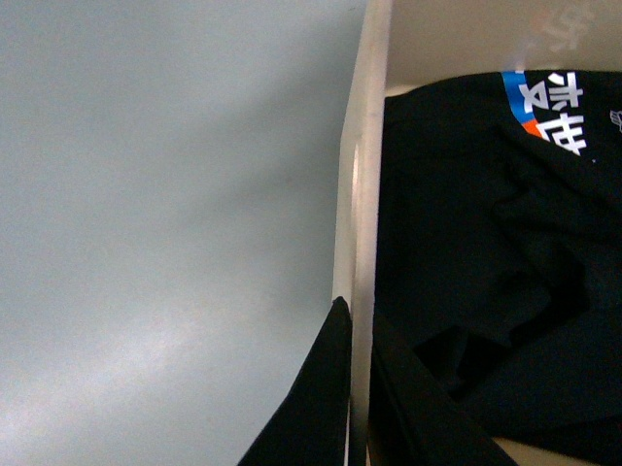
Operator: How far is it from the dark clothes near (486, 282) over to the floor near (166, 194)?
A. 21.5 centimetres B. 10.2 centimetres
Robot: A
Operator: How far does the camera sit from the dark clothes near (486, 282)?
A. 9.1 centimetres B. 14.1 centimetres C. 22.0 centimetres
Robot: C
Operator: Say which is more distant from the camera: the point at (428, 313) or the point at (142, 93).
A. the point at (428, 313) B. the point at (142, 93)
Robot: B
